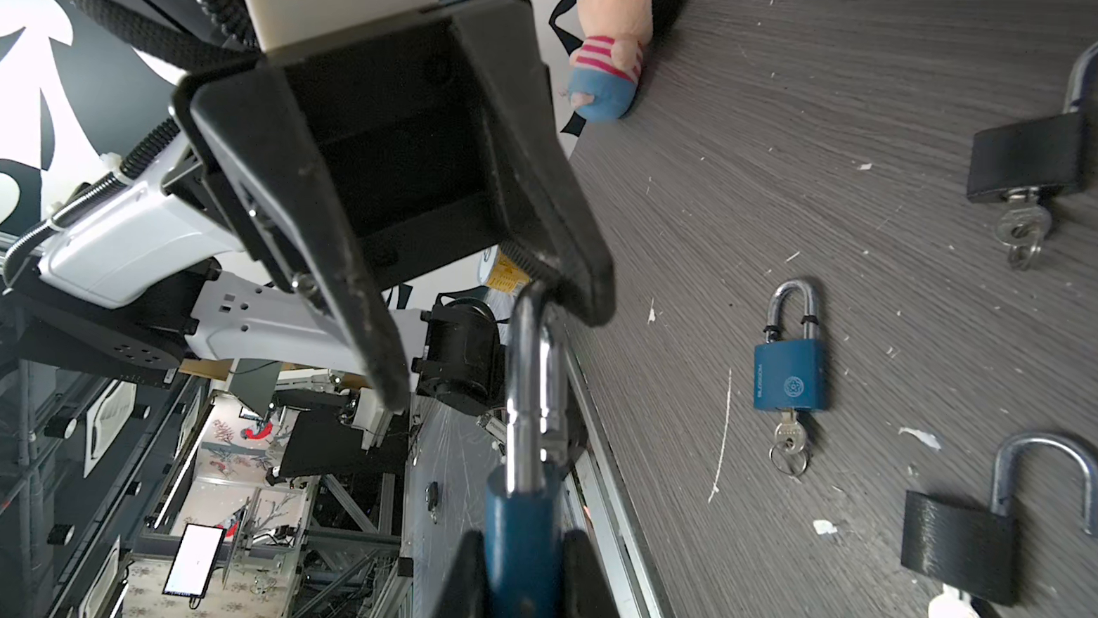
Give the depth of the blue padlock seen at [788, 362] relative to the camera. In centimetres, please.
Roughly 25.4 cm from the viewpoint.
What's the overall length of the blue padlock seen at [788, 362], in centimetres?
It's 7.3 cm long.
